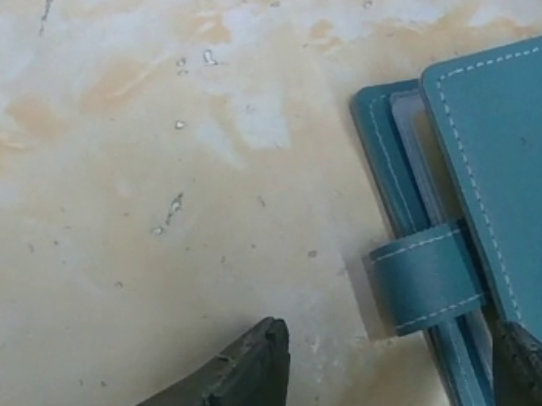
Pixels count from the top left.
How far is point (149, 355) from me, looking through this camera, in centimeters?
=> I'd estimate 14.9 cm.
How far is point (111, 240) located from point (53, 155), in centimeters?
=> Just about 2.3 cm.
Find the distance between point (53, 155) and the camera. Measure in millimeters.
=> About 157 mm.
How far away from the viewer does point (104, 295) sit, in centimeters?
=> 15.1 cm from the camera.
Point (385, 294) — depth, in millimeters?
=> Roughly 149 mm from the viewpoint.
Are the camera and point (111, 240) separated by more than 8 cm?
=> Yes.
